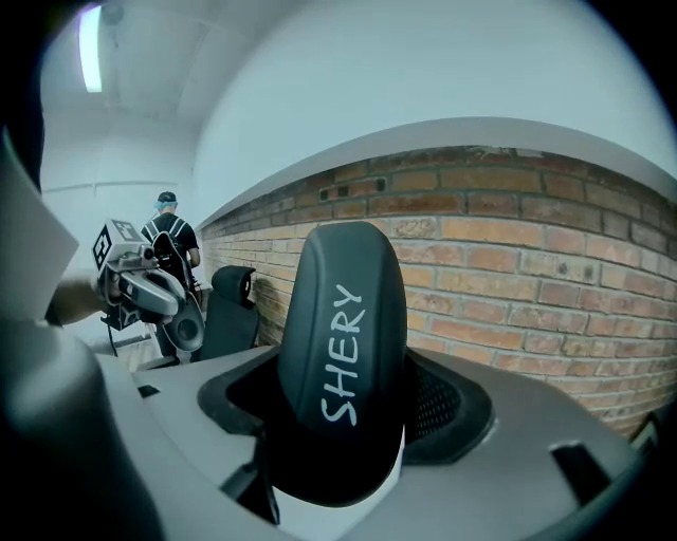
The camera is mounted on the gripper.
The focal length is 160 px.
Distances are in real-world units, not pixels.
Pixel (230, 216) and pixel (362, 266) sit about 132.7 cm from each other.
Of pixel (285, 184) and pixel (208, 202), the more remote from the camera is pixel (208, 202).
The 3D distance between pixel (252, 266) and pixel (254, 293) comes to 16.1 cm.
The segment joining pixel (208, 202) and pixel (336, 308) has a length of 137.9 cm.
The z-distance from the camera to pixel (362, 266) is 8.7 cm.
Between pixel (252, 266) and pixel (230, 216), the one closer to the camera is pixel (252, 266).
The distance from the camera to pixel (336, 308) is 7.6 cm.
